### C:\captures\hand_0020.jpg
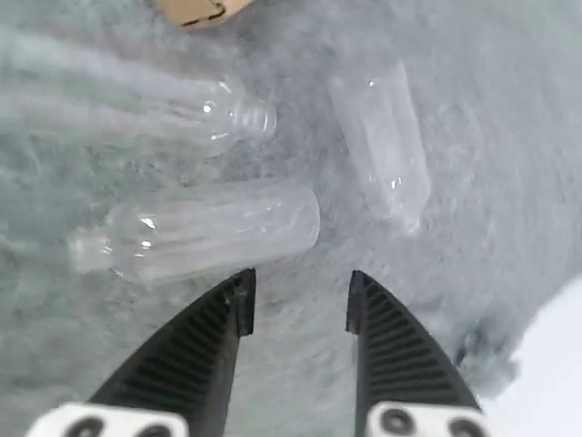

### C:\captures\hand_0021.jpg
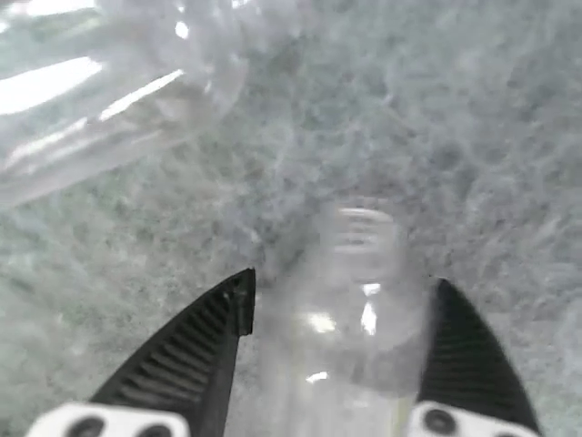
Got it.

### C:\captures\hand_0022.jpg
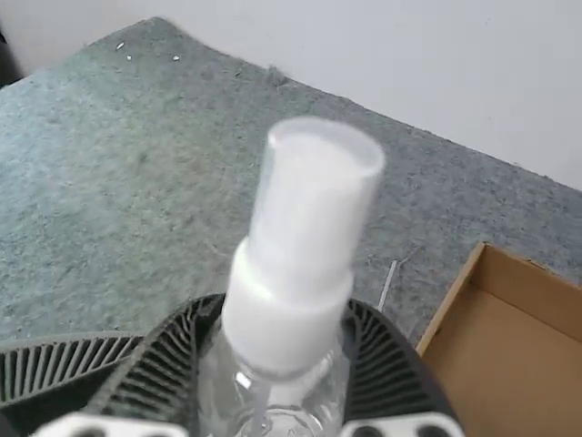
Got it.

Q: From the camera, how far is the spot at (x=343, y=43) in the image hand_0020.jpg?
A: Around 9.4 in
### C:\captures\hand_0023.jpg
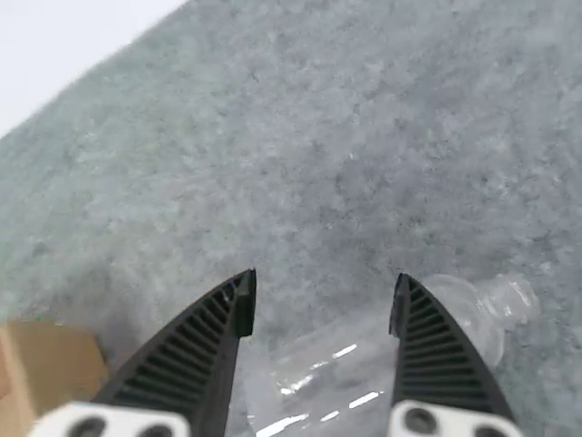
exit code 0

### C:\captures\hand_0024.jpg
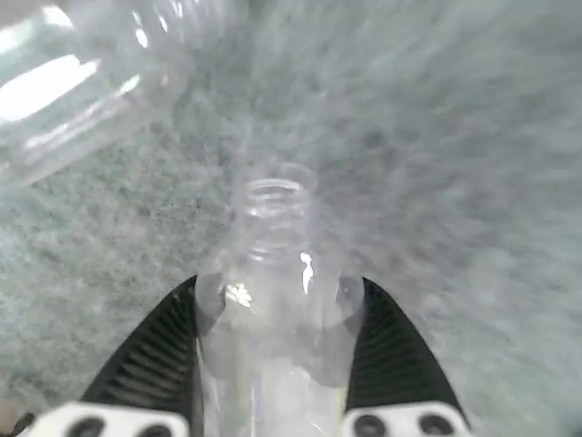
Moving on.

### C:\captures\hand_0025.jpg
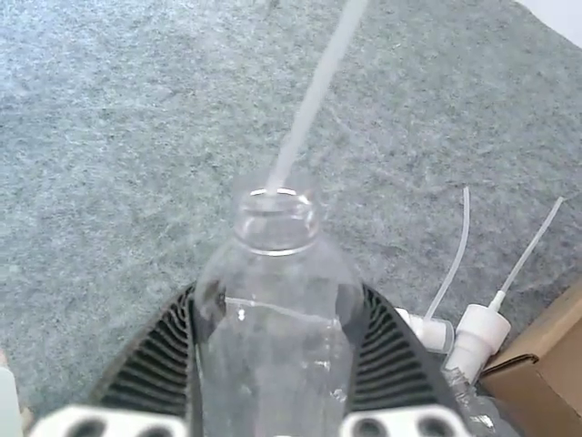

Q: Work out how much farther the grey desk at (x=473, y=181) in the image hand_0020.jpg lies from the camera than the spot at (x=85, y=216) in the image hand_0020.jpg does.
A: Around 5.8 in
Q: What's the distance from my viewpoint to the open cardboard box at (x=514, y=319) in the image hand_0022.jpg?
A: Around 13.3 in
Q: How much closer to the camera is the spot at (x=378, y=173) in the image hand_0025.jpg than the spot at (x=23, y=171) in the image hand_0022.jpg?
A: 7.0 in
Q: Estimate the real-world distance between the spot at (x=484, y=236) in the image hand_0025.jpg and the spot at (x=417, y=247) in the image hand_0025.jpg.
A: Around 1.9 in
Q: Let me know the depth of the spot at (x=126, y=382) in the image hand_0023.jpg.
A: Around 3.3 in
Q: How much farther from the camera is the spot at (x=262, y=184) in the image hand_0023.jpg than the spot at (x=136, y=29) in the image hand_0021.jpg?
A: 6.2 in
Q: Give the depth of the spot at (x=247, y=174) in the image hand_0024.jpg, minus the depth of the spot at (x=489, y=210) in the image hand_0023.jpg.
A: -2.1 in
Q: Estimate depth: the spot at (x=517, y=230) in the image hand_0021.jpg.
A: Around 4.8 in
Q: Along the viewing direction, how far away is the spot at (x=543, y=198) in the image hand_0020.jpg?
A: Around 15.7 in
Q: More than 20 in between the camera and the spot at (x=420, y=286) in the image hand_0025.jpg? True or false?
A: False
